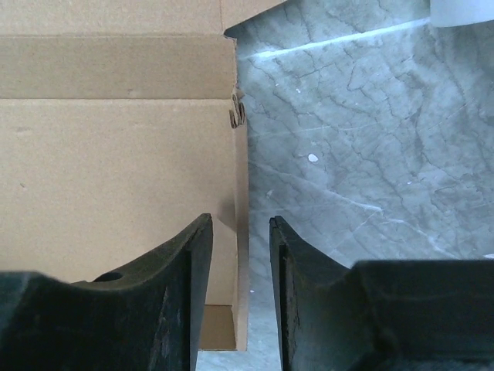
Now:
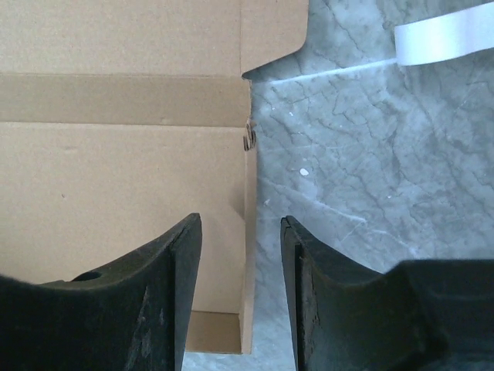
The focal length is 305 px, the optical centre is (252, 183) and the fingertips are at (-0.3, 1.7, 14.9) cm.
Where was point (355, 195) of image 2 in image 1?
[370, 182]
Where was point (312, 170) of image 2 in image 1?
[322, 155]
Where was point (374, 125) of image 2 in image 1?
[396, 102]
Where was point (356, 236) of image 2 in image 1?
[370, 226]
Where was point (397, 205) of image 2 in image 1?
[418, 192]
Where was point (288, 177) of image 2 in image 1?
[294, 164]
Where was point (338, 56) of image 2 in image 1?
[356, 18]
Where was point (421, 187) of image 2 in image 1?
[445, 171]
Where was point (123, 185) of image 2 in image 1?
[91, 172]
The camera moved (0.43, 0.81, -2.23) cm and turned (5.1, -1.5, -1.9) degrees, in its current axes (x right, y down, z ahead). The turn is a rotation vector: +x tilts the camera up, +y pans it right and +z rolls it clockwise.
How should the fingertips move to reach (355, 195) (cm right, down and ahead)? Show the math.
Match in image 1: (370, 182)
Lens distortion: small
With the camera's turn undone = (370, 182) rotated by (-5.1, 1.5, 1.9) degrees = (379, 213)
Disparity in x = 379 - 355 = 24 px
Pixels from centre = 379 - 252 = 127 px
Depth = (focal length × move right - pixels from centre × move ahead) / disparity = (305 × 0.43 - 127 × (-2.23)) / 24 = (131.15 - (-283.21)) / 24 = 414.36 / 24 = 17.3 cm
Right of the camera = (x - centre x) × depth / focal length = (355 - 252) × 17.3 / 305 = 5.8 cm
Down from the camera = (y - centre y) × depth / focal length = (195 - 183) × 17.3 / 305 = 0.7 cm
From the fingertips = (right, down, depth) - fingertips = (5.8, 0.7, 17.3) - (-0.3, 1.7, 14.9) = (6.1, -1.0, 2.4) cm
Is that point where the fingertips would close? no
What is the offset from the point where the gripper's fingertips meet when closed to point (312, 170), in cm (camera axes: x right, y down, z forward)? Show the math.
Match in image 1: (322, 155)
Lens distortion: small
With the camera's turn undone = (322, 155) rotated by (-5.1, 1.5, 1.9) degrees = (331, 185)
Disparity in x = 331 - 312 = 19 px
Pixels from centre = 331 - 252 = 79 px
Depth = (focal length × move right - pixels from centre × move ahead) / disparity = (305 × 0.43 - 79 × (-2.23)) / 19 = (131.15 - (-176.17)) / 19 = 307.32 / 19 = 16.2 cm
Right of the camera = (x - centre x) × depth / focal length = (312 - 252) × 16.2 / 305 = 3.2 cm
Down from the camera = (y - centre y) × depth / focal length = (170 - 183) × 16.2 / 305 = -0.7 cm
From the fingertips = (right, down, depth) - fingertips = (3.2, -0.7, 16.2) - (-0.3, 1.7, 14.9) = (3.5, -2.4, 1.3) cm
Is that point where the fingertips would close? no
